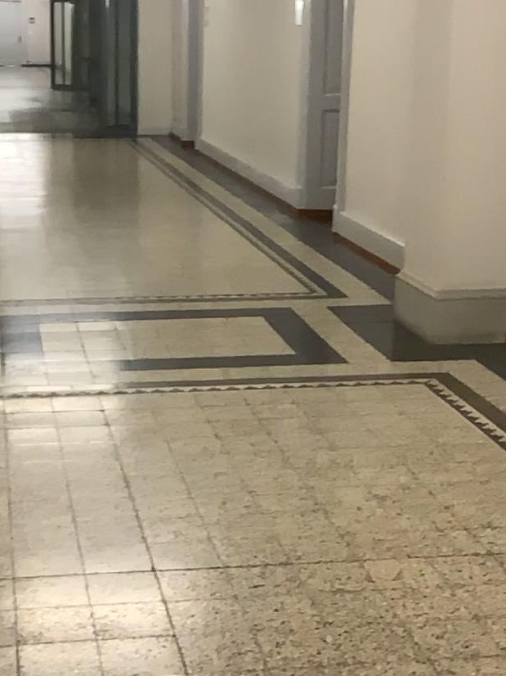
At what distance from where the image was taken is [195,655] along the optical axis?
3.25 m

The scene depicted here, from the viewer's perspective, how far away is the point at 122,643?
3296 millimetres

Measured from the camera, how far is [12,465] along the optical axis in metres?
4.48

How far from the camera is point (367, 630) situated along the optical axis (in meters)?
3.42

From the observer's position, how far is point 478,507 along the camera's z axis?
4.27 metres
